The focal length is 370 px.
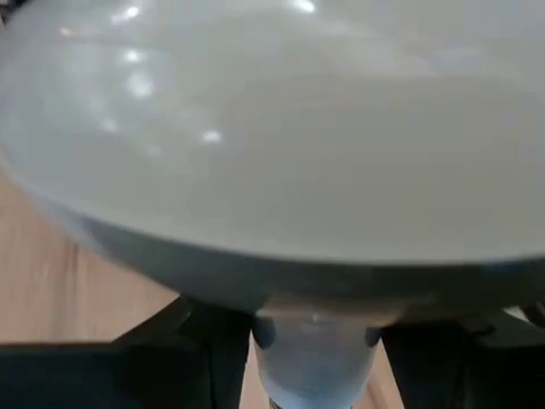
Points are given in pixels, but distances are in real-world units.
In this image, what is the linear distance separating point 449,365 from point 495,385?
0.039ft

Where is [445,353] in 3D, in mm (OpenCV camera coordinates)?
(32, 28, 67)

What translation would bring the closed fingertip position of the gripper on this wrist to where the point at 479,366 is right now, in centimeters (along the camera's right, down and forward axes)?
(2.0, 0.8, -5.2)

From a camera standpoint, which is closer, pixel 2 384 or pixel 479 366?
pixel 2 384

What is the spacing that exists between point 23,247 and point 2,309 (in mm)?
56

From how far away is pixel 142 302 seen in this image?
311mm

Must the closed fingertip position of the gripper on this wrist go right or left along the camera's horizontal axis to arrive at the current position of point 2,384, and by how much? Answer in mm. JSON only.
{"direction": "left", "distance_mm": 38}

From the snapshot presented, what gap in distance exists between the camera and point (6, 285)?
301 millimetres

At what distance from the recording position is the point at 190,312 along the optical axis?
66 mm

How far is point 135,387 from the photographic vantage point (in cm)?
3.4

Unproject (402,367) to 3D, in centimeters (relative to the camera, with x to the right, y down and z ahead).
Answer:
(3.1, 3.8, 8.5)

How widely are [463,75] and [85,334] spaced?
0.31 m

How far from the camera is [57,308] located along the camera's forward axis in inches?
11.69

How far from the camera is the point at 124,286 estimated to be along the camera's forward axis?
316 mm

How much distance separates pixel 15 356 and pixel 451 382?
2.64 inches

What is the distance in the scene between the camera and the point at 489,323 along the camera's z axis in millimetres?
61

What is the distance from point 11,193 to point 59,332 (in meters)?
0.15

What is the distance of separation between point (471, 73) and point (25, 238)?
14.23 inches

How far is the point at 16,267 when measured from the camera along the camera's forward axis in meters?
0.31

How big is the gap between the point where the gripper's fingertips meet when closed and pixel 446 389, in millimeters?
49

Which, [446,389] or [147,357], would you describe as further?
[446,389]

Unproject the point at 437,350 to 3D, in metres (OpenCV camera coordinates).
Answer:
(0.032, 0.028, 0.069)

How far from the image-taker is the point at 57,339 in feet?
0.93
